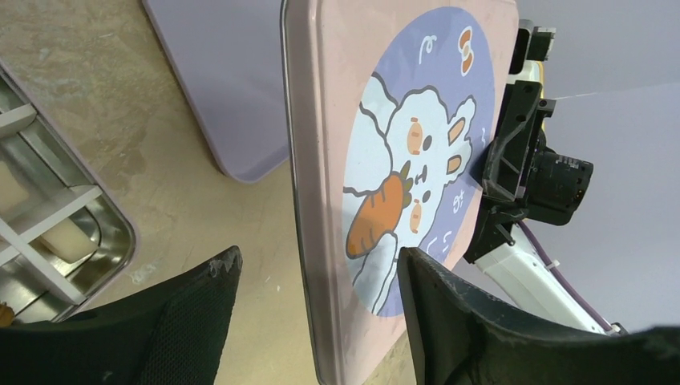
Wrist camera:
If you want to line up with the tray located at (60, 212), is it a left or a right move? Answer: Compared with the jaws, the tray located at (60, 212) is off to the left.
Along the approach direction, how far is the tray located at (60, 212) past the fingertips? Answer in meters. Answer: Looking down the gripper's axis, the fingertips are behind the tray located at (60, 212) by 0.031 m.
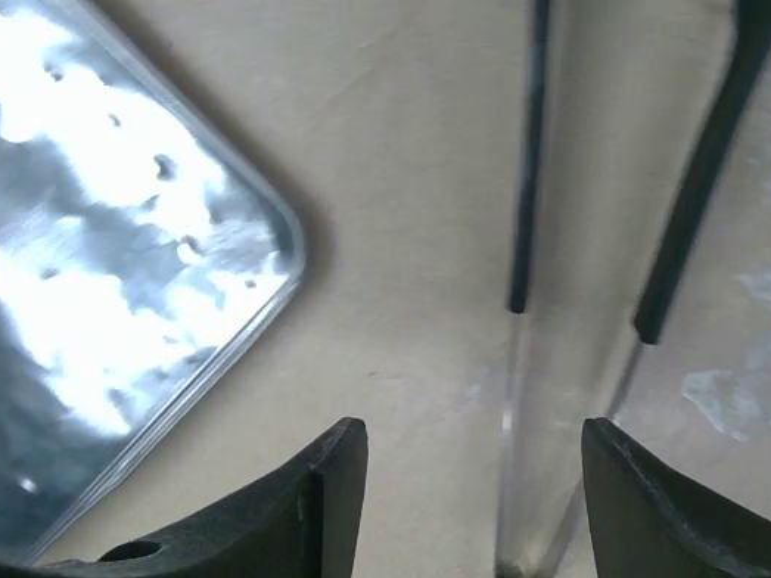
If you want to line up with the metal tin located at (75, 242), is it a left or a right move? Answer: Compared with the jaws, the metal tin is off to the left.
Along the approach direction, how far is the metal tin past the fingertips? Answer in meters. Answer: Looking down the gripper's axis, the fingertips are behind the metal tin by 0.068 m.
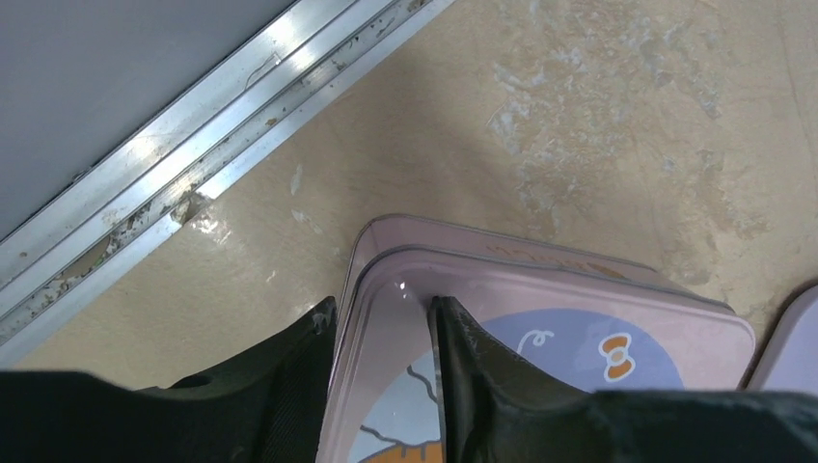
If you want to line up with the metal tin located at (584, 309), is it a left or a right move? Answer: Compared with the jaws, the metal tin located at (584, 309) is off to the right.
Along the approach direction, how far is the metal tin located at (584, 309) past the fingertips? Answer in meters. Answer: Looking down the gripper's axis, the fingertips are behind the metal tin located at (584, 309) by 0.007 m.
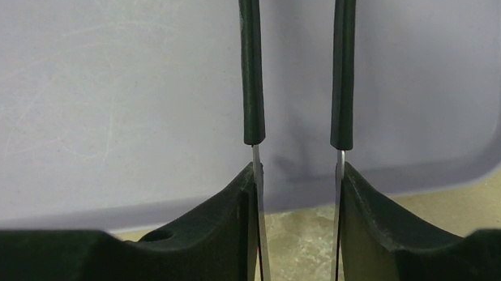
If you want to line up with the tray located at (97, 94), is it a left or a right move? Answer: Compared with the jaws, the tray is off to the left.
Along the approach direction, how far is the tray past the fingertips? Answer in meters. Answer: Looking down the gripper's axis, the fingertips are behind the tray by 0.027 m.
